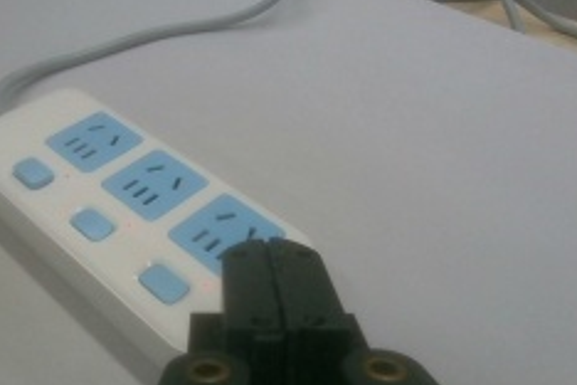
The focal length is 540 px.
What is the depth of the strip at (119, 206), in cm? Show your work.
Actual size ~ 7.2 cm
Opposite edges: (58, 270), (173, 151)
Apparent size = sqrt((173 - 58)**2 + (270 - 151)**2) = 165 px
Depth = focal length * actual size / apparent size = 540 * 7.2 / 165 = 23.6 cm
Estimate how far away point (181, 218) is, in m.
0.214
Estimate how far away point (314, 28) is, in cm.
37.8
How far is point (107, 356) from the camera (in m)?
0.208
